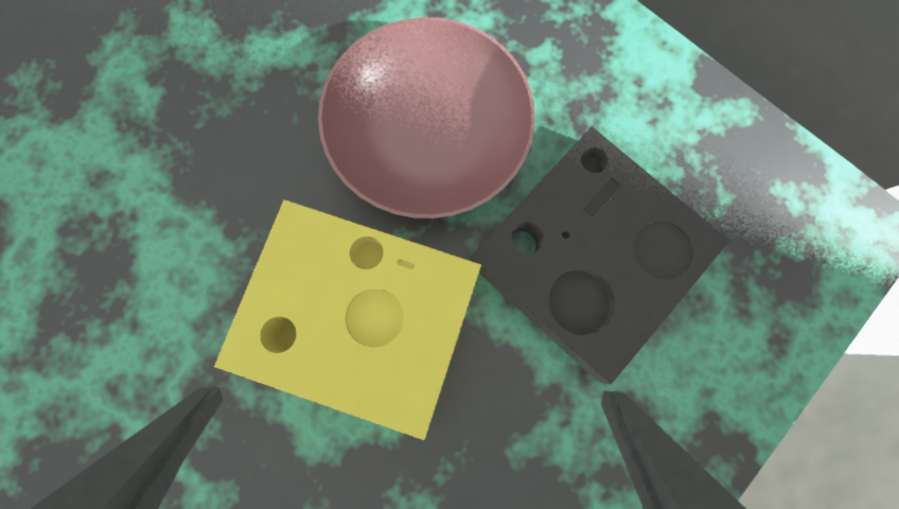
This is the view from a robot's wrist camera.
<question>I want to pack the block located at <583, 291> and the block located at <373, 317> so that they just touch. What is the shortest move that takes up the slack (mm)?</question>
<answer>4</answer>
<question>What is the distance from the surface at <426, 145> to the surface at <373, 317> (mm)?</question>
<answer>167</answer>
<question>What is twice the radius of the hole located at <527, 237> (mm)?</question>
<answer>26</answer>
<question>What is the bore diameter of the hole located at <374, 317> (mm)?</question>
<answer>42</answer>
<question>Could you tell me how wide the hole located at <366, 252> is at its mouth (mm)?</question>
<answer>25</answer>
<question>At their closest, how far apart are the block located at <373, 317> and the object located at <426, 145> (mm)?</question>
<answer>20</answer>
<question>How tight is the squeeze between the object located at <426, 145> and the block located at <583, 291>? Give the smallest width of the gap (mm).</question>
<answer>20</answer>
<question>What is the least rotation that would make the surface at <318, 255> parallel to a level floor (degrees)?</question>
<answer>0</answer>
